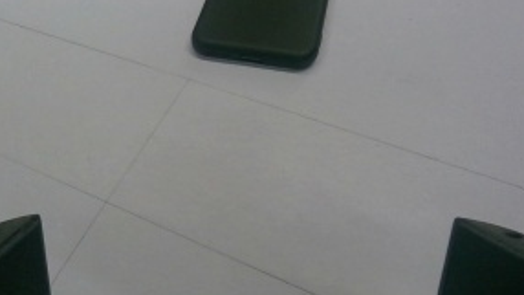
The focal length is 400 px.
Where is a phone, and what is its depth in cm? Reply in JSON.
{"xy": [261, 26], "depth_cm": 24.8}
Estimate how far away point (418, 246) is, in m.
0.187
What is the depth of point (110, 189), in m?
0.213
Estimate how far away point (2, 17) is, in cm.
28.4
